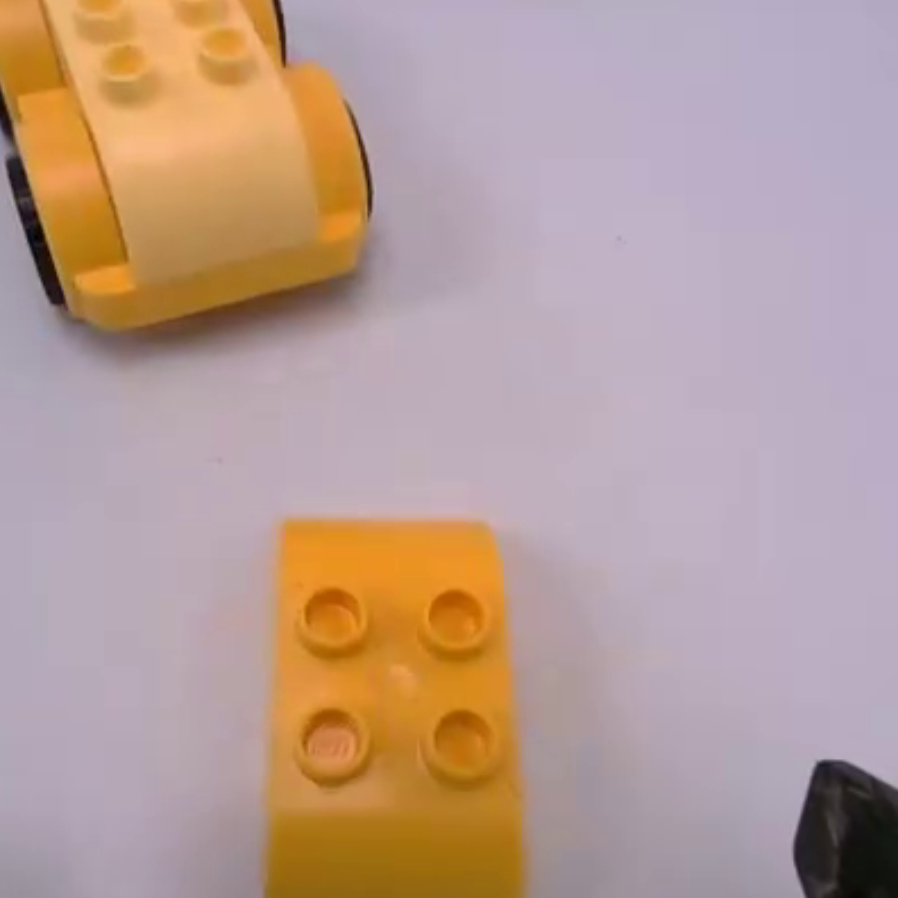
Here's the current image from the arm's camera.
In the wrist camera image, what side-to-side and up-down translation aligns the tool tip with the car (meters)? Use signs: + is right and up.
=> [-0.029, 0.064]
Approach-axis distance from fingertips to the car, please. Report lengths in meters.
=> 0.080
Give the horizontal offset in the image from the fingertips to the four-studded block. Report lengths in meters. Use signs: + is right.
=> 0.004
